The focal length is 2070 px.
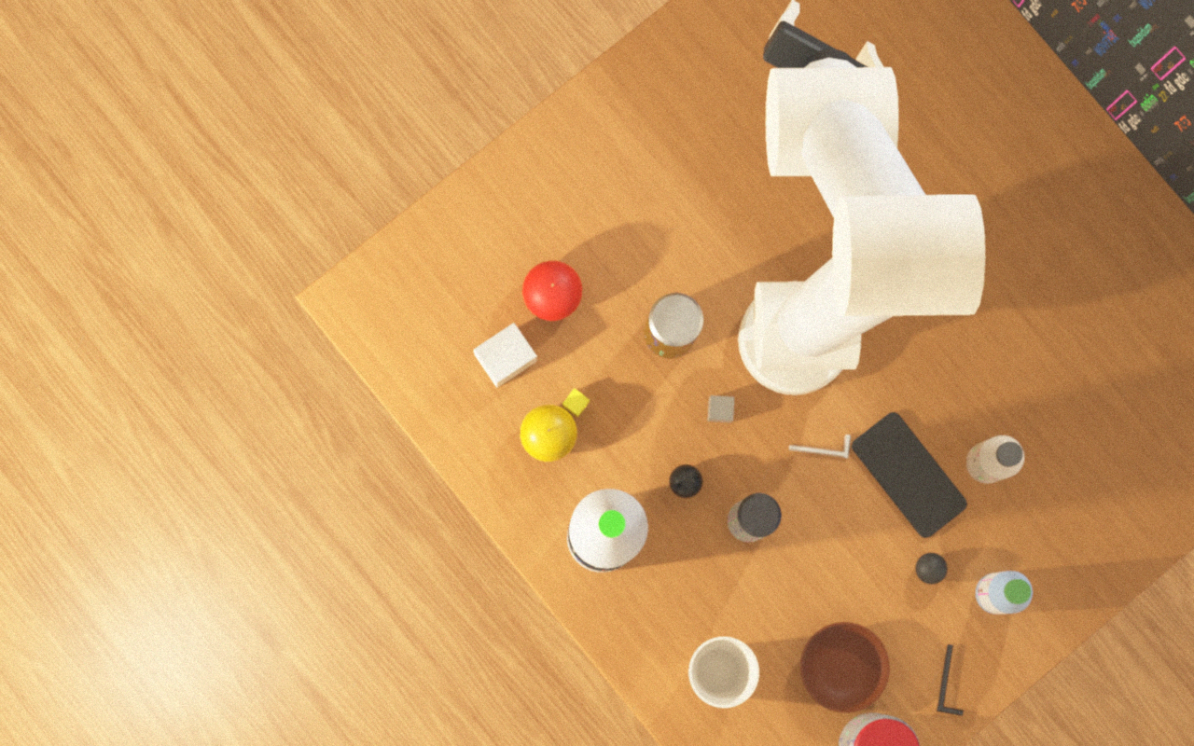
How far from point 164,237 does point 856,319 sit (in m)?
1.76

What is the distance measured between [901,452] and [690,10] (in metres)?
0.63

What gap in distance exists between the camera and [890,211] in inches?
70.69

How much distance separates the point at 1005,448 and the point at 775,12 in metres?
0.65

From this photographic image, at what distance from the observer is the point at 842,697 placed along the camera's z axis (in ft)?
8.40

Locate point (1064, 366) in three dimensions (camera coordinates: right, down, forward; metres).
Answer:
(0.596, -0.009, 2.631)

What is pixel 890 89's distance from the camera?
2.01 metres

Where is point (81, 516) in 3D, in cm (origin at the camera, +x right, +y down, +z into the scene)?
(-85.1, 23.6, 341.1)

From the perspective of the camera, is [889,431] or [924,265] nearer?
[924,265]

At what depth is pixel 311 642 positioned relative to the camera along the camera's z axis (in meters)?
3.40

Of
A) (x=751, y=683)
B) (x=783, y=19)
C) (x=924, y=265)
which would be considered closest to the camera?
(x=924, y=265)

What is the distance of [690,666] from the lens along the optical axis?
97.93 inches

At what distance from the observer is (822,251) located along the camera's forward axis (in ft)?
8.66

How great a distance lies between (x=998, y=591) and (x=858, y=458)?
24.8 cm

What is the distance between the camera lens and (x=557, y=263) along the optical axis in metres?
2.57

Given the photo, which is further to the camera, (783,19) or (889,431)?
(889,431)

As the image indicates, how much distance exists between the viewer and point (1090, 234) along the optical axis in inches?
104.47
